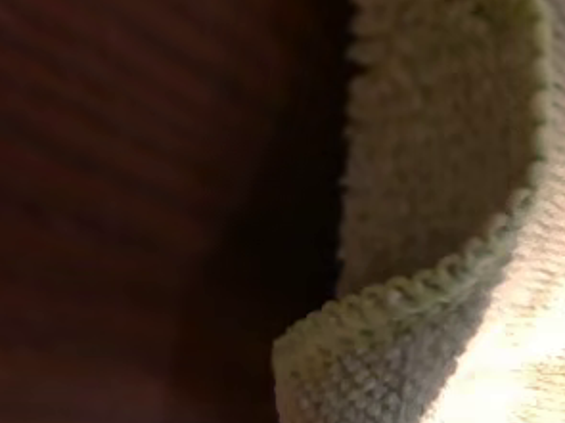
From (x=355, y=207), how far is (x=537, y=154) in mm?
22

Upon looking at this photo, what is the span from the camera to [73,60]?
5.1 centimetres

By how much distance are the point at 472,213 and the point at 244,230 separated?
26 mm

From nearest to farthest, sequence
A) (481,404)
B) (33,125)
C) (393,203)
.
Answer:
(33,125) → (393,203) → (481,404)

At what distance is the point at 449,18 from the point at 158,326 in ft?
0.150

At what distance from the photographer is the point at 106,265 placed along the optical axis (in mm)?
63

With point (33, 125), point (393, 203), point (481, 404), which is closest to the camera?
point (33, 125)

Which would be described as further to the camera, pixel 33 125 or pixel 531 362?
pixel 531 362

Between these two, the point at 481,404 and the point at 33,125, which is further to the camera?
the point at 481,404

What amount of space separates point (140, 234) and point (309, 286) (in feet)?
0.084

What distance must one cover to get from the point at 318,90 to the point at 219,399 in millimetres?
43

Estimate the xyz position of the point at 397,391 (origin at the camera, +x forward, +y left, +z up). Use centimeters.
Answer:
(7.1, -1.3, -2.1)

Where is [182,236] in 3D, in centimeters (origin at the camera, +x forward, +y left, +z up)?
(6.6, 1.0, -0.3)

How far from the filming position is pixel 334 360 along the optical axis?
0.069 m

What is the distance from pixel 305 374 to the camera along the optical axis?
70mm

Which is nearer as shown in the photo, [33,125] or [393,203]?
[33,125]

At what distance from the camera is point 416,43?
0.215ft

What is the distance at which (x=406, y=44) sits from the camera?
0.215 feet

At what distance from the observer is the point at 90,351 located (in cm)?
6.7

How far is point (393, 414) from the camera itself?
72 millimetres

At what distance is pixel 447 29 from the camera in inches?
2.53

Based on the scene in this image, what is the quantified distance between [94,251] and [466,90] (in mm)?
42

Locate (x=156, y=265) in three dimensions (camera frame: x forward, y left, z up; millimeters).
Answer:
(66, 13, -6)
